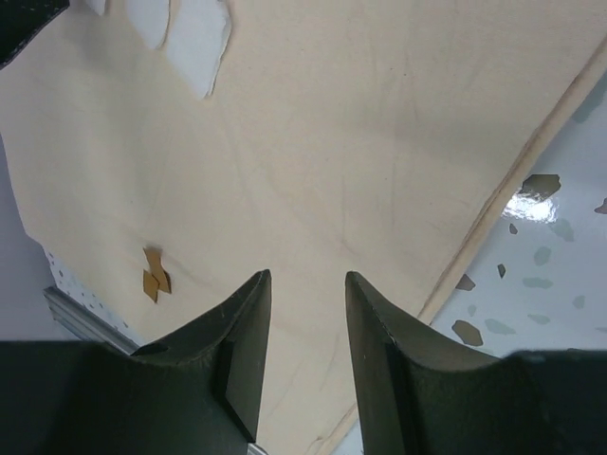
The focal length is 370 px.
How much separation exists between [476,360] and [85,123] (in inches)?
17.40

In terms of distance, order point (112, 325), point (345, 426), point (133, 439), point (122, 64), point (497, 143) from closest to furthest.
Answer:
point (133, 439)
point (497, 143)
point (122, 64)
point (345, 426)
point (112, 325)

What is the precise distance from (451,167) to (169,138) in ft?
0.781

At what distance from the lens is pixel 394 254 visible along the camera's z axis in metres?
0.241

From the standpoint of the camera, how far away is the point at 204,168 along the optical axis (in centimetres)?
31.2

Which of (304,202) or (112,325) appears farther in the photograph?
(112,325)

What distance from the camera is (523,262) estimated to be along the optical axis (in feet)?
0.662

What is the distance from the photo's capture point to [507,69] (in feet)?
0.547

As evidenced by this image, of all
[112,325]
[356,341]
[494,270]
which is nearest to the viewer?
[356,341]

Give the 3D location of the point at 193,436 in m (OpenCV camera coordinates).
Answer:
(-0.019, 0.034, 0.061)

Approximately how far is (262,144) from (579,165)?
7.41 inches

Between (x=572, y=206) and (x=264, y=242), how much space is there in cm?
21.0

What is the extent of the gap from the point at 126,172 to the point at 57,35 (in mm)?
141

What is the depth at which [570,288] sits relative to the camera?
194 millimetres

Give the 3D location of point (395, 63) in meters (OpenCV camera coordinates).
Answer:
(0.044, -0.088, 0.193)

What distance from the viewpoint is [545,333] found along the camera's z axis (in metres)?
0.211

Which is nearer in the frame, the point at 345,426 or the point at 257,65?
the point at 257,65

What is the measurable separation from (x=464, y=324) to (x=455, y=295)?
0.073 ft

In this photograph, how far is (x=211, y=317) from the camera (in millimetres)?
95

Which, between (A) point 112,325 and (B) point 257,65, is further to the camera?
(A) point 112,325

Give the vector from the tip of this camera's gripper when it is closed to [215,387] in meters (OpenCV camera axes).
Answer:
(-0.015, 0.009, -0.085)

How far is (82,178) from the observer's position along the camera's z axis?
1.457 ft

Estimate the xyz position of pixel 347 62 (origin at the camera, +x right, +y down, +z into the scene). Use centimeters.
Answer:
(2.0, -9.6, 20.7)

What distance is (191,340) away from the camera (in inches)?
3.09

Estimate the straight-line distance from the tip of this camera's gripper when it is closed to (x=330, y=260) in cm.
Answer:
12.5

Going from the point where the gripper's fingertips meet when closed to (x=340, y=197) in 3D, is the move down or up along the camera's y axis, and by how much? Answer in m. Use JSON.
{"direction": "up", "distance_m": 0.041}

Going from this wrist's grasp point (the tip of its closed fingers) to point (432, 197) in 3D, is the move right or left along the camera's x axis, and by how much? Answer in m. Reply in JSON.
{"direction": "right", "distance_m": 0.070}
